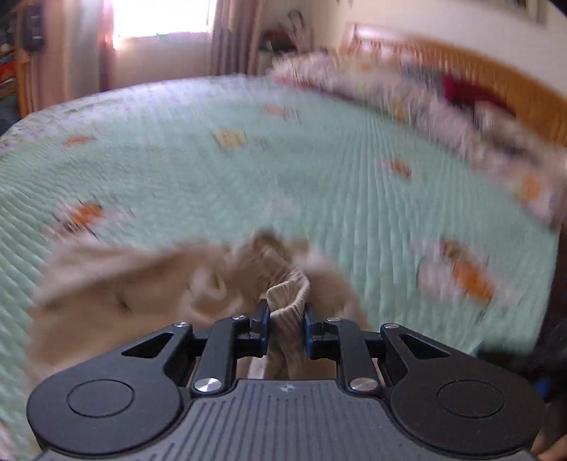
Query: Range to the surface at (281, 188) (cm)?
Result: In camera coordinates, the surface at (281, 188) has a depth of 37.7cm.
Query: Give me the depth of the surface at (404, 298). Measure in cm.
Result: The z-distance from the camera to the surface at (404, 298) is 24.4cm.
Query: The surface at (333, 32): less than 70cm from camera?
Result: no
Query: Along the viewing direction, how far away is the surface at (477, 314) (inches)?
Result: The surface at (477, 314) lies at roughly 9.3in from the camera.
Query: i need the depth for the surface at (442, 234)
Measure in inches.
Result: The depth of the surface at (442, 234) is 13.6in.
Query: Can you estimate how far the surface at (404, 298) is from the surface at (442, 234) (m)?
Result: The actual distance between the surface at (442, 234) and the surface at (404, 298) is close to 0.166m.
